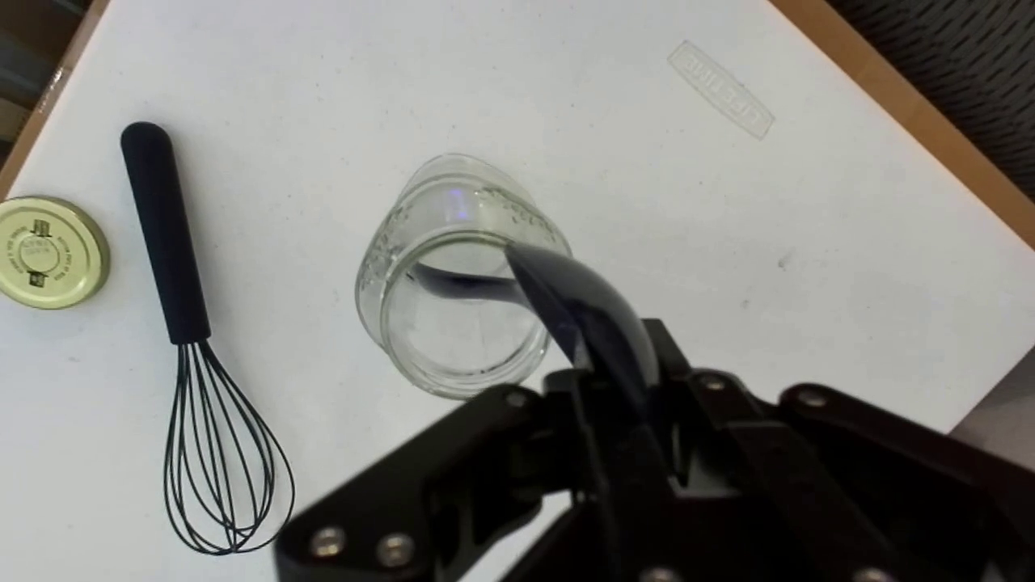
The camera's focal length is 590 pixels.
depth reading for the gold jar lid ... 33.9 cm.
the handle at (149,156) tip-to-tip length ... 12.4 cm.
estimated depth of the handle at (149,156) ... 32.2 cm.
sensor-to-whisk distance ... 39.6 cm.
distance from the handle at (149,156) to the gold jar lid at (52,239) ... 8.1 cm.
